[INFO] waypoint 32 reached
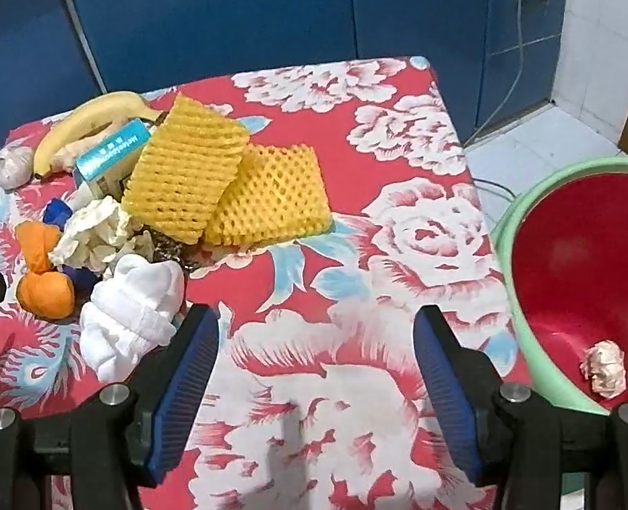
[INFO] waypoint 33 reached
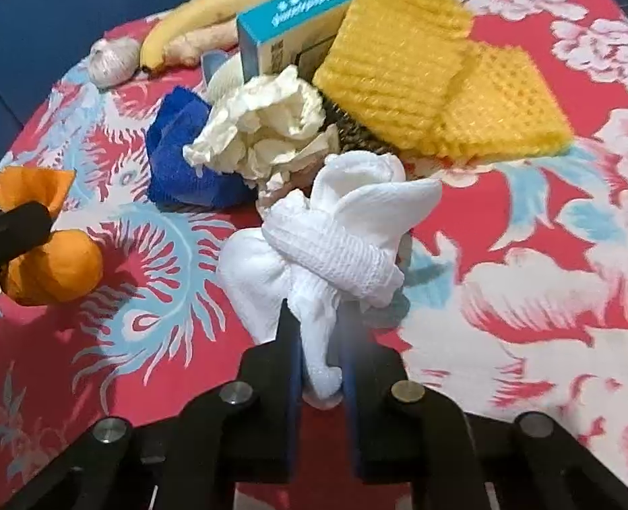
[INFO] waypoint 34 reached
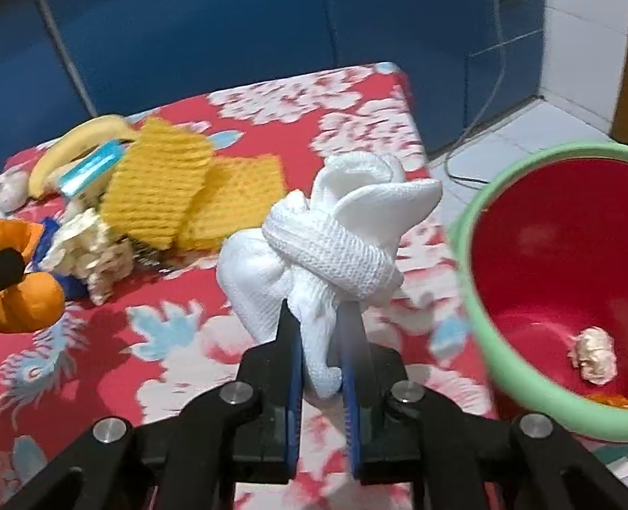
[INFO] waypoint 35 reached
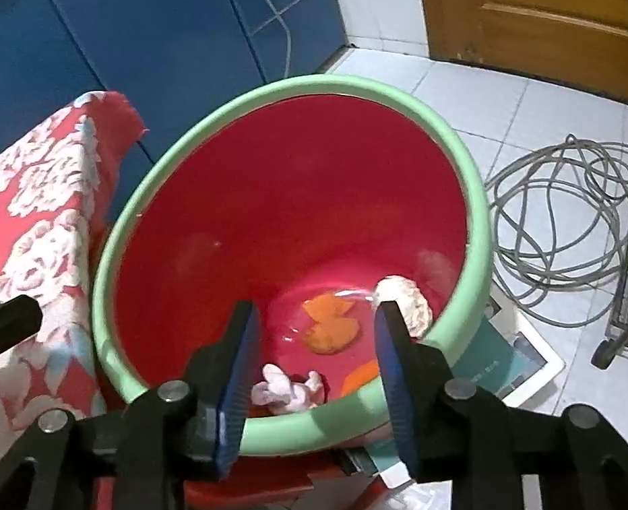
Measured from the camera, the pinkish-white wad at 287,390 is 15 in away.
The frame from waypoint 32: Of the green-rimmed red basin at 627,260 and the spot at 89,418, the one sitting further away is the green-rimmed red basin at 627,260.
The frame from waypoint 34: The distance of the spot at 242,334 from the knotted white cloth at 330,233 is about 6 in.
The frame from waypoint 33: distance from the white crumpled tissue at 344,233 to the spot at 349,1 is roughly 4 in
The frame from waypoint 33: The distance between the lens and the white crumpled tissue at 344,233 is 5 in.
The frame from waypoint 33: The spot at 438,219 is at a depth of 7 in.
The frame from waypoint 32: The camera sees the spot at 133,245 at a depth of 9 in.
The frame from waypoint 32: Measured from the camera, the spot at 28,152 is 14 in away.
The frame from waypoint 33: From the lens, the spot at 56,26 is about 17 in away.
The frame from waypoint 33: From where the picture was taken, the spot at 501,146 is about 7 in away.
